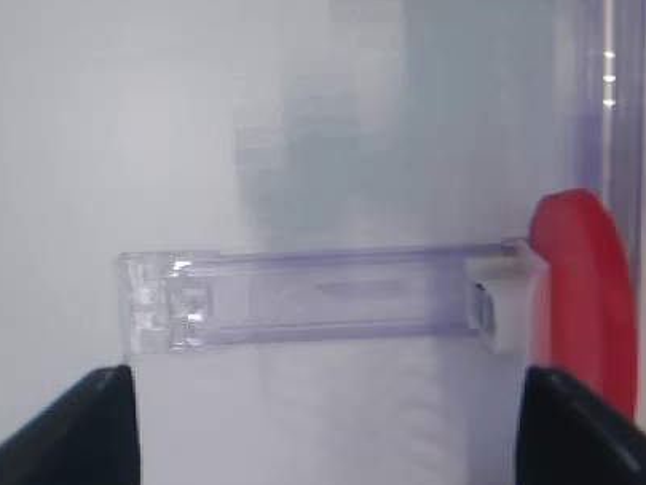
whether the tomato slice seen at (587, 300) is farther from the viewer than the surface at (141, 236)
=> Nope.
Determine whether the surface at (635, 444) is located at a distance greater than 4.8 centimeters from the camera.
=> Yep.
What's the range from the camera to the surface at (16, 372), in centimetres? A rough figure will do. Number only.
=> 29
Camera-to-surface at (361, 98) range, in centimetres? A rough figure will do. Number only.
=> 27
